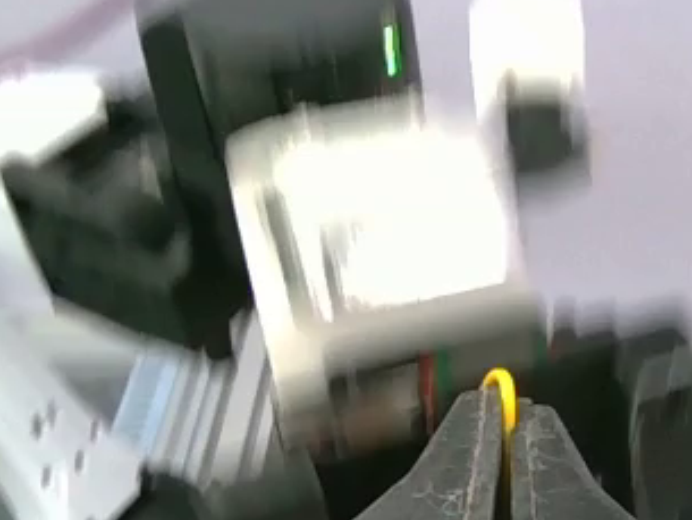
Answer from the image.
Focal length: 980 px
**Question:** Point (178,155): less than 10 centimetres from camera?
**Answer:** no

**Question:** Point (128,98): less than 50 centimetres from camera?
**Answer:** yes

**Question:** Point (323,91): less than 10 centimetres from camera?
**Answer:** no

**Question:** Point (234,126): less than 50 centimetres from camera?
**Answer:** yes

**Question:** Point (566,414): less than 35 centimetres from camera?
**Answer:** yes

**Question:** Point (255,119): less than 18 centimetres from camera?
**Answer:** no

